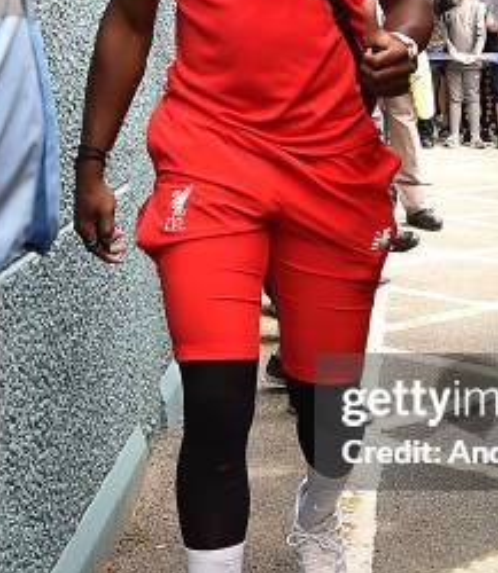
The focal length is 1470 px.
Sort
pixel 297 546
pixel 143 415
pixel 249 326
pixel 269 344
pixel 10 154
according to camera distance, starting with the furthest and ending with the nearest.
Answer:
pixel 269 344 > pixel 143 415 > pixel 297 546 > pixel 249 326 > pixel 10 154

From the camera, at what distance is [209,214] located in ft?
8.92

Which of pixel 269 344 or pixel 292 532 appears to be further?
pixel 269 344

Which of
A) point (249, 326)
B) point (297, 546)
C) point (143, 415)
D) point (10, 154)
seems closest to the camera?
point (10, 154)

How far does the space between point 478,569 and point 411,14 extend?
1416 millimetres

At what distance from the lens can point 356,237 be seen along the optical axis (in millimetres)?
2853

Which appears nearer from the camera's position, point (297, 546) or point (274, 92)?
point (274, 92)

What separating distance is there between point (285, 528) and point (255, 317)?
1364mm

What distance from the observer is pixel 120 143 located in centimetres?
419

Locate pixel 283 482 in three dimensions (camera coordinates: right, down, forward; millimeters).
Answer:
(99, 561, 4273)

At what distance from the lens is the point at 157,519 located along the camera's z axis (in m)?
3.98

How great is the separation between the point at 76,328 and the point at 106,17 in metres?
0.81

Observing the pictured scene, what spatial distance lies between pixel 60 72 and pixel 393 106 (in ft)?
14.2

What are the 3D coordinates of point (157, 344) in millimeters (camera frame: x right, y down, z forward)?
(-289, 183, 4671)

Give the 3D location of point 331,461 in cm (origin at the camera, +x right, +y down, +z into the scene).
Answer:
(17, 36, 308)

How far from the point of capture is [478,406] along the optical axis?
16.8ft

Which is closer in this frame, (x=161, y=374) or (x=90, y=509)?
(x=90, y=509)

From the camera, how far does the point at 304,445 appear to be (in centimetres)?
314

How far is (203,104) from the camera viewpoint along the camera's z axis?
9.19ft

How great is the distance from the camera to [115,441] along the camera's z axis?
12.8ft

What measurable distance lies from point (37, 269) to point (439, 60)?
12827 millimetres

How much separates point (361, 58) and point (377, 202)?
30cm

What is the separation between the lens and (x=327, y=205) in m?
2.81
